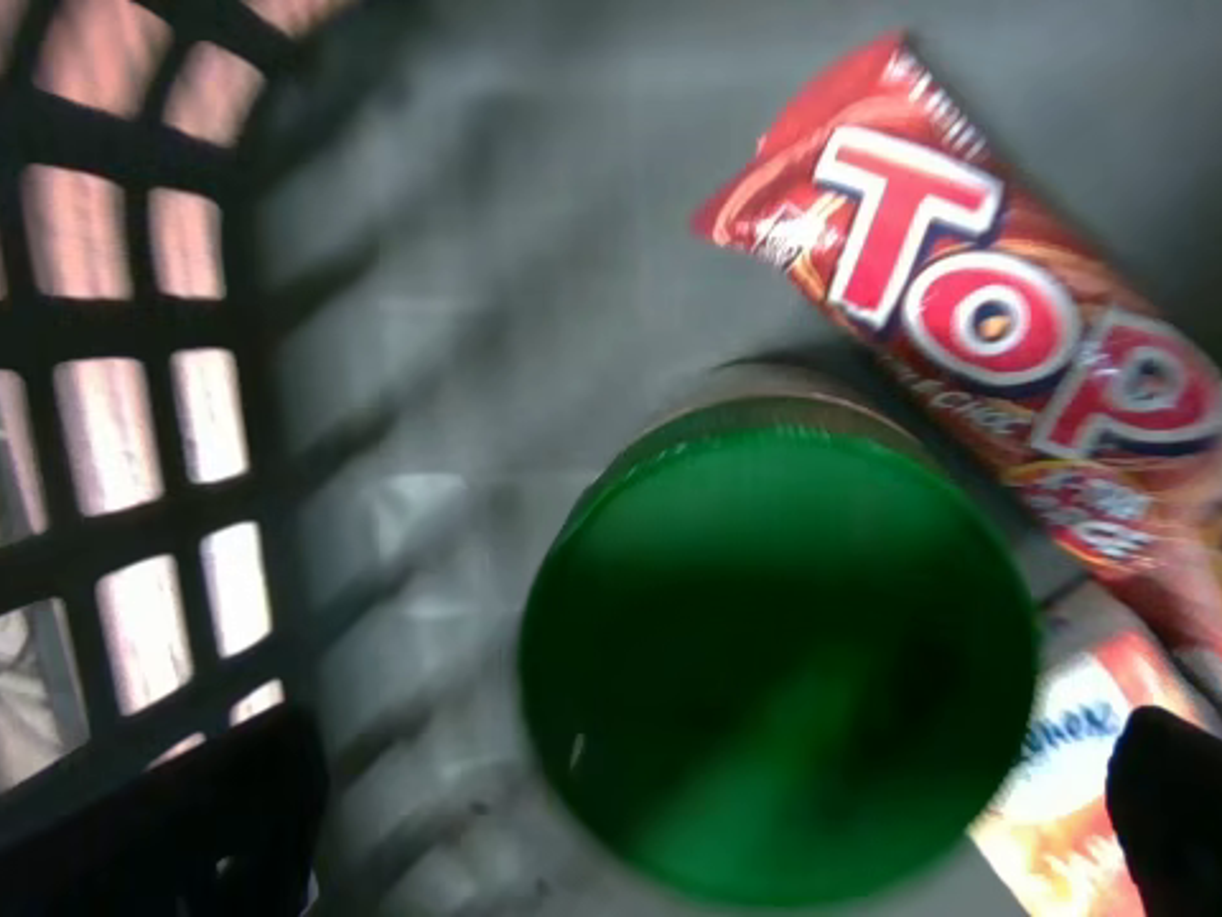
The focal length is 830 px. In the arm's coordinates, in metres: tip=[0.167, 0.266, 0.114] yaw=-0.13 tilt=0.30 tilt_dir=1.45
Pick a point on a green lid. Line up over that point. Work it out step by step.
Green lid: pixel (782, 638)
Where the gripper would land: (703, 735)
Error right in the image ≈ 0.009 m
Error up in the image ≈ 0.013 m
Image right, in the arm's axes = (cos(yaw), sin(yaw)) = (cos(-0.13), sin(-0.13)) = (0.992, -0.130)
Image up, in the arm's axes = (-sin(yaw), cos(yaw)) = (0.130, 0.992)
Move = error right × image right + error up × image up = 0.009 × (0.992, -0.130) + 0.013 × (0.130, 0.992) = (0.011, 0.012) m
New position = tip + move = (0.167, 0.266) + (0.011, 0.012) = (0.178, 0.278) m
Length of the move = √(0.011² + 0.012²) = 0.016 m
Lined up before the move (within 0.02 m)? 0.016 < 0.02, so yes
